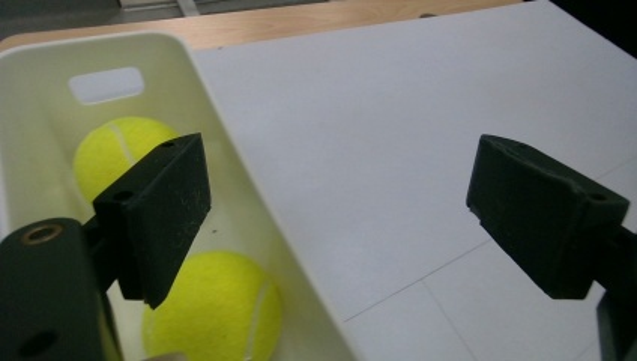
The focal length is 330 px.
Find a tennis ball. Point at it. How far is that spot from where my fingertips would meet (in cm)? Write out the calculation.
Where the fingertips would meet: at (332, 166), depth ≈ 10.8 cm
Tennis ball: at (117, 143), depth ≈ 18.5 cm
Forward = object depth − fingertip depth = 18.5 − 10.8 = 7.7 cm
Right of the fingertips ≈ -11.9 cm
Down from the fingertips ≈ -1.7 cm
Straight-line distance = √(forward² + right² + down²) = √(7.7² + (-11.9)² + (-1.7)²) = 14.3 cm
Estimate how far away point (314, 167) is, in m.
0.280
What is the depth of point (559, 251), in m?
0.070
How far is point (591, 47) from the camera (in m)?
0.512
